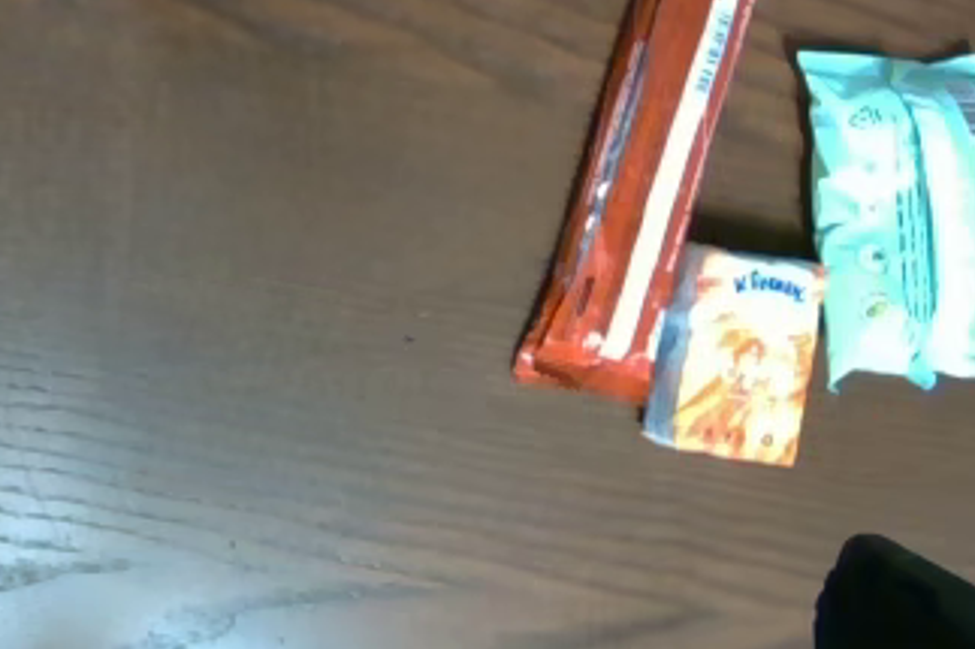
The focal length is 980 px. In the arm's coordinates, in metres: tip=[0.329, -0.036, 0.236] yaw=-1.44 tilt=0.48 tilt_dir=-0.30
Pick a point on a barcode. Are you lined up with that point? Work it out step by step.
Barcode: pixel (967, 98)
Where the gripper would land: (188, 323)
Gap right in the picture ≈ 0.263 m
Gap up in the picture ≈ 0.080 m
Picture right, in the arm's axes = (cos(yaw), sin(yaw)) = (cos(-1.44), sin(-1.44)) = (0.130, -0.991)
Picture up, in the arm's axes = (-sin(yaw), cos(yaw)) = (0.991, 0.130)
Move = gap right × picture right + gap up × picture up = 0.263 × (0.130, -0.991) + 0.080 × (0.991, 0.130) = (0.113, -0.250) m
Target = tip + move = (0.329, -0.036) + (0.113, -0.250) = (0.442, -0.286) m
Length of the move = √(0.113² + (-0.250)²) = 0.274 m
Lined up (within 0.02 m)? 0.274 ≥ 0.02, so no
